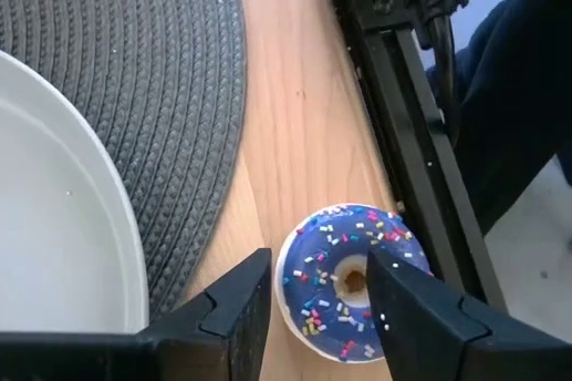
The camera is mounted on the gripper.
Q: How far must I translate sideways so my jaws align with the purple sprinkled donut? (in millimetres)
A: 8 millimeters right
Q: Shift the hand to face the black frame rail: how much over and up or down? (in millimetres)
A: 45 millimeters right, 37 millimeters up
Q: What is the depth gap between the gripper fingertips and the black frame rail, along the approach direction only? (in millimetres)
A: 47 millimeters
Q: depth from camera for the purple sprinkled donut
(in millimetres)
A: 116 millimeters
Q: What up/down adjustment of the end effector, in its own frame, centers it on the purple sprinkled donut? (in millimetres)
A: 11 millimeters down
